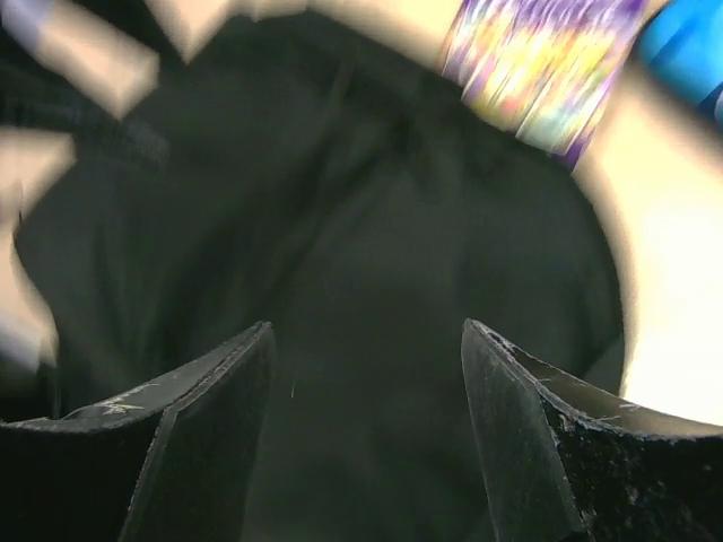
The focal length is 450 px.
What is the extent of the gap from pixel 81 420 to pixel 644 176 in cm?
35.1

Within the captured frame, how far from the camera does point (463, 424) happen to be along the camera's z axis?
0.808ft

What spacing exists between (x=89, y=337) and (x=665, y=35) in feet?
1.43

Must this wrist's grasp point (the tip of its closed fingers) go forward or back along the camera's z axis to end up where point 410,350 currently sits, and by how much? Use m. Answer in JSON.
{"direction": "forward", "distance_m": 0.109}

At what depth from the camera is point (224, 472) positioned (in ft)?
0.32

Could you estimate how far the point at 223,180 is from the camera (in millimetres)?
318

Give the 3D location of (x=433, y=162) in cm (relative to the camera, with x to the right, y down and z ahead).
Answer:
(4.1, -7.7, 29.4)

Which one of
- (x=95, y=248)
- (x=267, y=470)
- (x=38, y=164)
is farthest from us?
(x=38, y=164)

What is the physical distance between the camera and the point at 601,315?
25.3 cm

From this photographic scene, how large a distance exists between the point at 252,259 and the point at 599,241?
0.725 ft

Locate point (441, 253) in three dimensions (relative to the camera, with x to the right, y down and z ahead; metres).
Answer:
(0.044, -0.015, 0.277)

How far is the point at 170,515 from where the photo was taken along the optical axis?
0.07 metres

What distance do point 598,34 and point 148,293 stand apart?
1.191ft

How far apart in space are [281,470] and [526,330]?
0.16 m

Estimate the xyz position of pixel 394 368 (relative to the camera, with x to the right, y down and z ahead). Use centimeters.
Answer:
(1.4, 5.2, 25.7)

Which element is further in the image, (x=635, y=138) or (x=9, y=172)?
(x=9, y=172)

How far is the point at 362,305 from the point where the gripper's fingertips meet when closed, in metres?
0.12

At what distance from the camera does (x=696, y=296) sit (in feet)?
0.94

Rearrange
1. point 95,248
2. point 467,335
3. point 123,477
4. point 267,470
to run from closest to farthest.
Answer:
point 123,477, point 467,335, point 267,470, point 95,248

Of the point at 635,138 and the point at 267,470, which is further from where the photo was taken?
the point at 635,138

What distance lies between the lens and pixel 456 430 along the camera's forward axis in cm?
24.6

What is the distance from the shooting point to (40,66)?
0.17 m

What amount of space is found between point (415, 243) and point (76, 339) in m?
0.23

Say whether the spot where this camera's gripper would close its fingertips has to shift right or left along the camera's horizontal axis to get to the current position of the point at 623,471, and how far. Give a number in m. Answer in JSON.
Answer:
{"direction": "right", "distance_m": 0.032}

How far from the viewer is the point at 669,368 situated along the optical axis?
10.99 inches

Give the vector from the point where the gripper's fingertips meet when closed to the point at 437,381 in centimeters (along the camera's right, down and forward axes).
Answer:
(4.0, 4.1, 10.3)

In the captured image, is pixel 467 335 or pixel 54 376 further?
pixel 54 376
